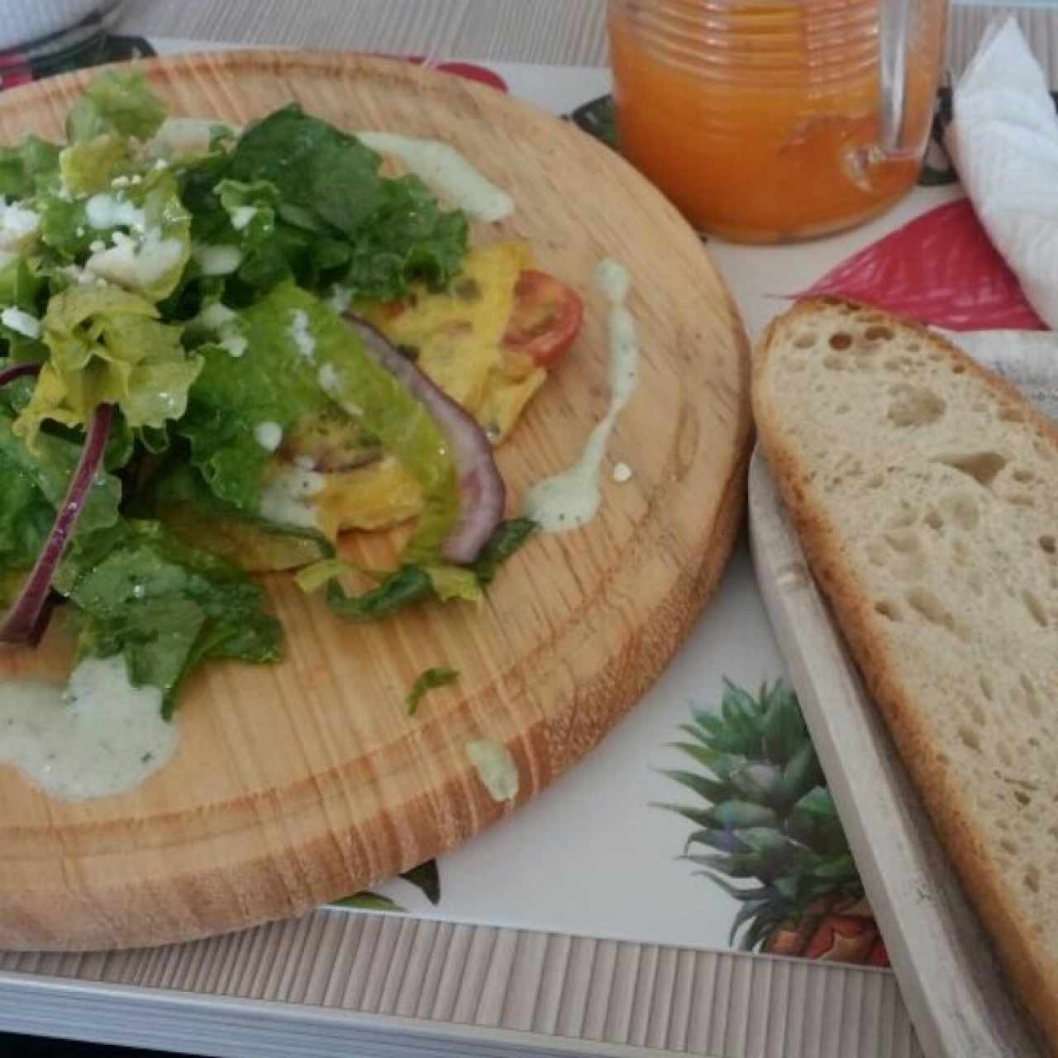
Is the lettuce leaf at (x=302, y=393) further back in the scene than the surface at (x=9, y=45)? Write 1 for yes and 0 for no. 0
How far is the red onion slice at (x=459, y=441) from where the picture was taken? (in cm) 56 cm
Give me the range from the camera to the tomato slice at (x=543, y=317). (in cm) 59 cm
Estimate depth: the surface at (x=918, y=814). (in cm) 50 cm
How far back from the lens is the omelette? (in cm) 58 cm
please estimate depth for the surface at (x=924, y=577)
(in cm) 53 cm
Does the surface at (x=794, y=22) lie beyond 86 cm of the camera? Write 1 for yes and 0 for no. 0
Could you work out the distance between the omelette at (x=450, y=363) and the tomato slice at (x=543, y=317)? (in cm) 3 cm
